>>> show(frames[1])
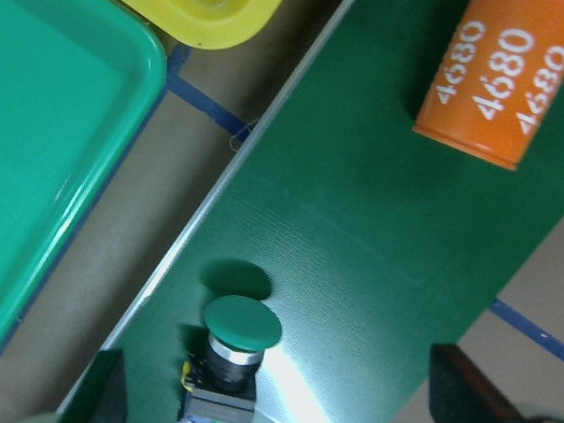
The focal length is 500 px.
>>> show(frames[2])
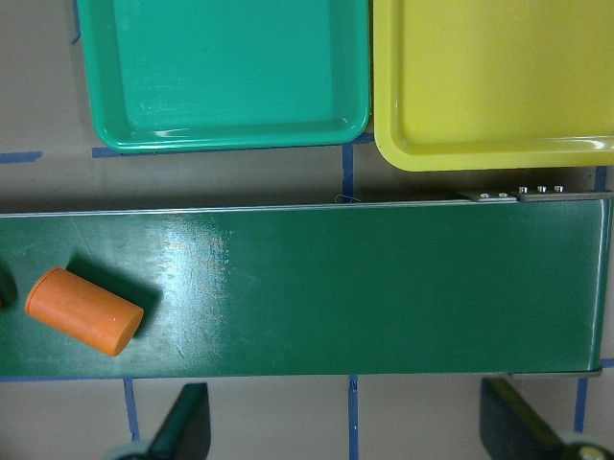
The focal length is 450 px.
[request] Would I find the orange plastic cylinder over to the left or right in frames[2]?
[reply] left
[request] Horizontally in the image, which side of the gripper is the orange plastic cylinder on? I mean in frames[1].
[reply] right
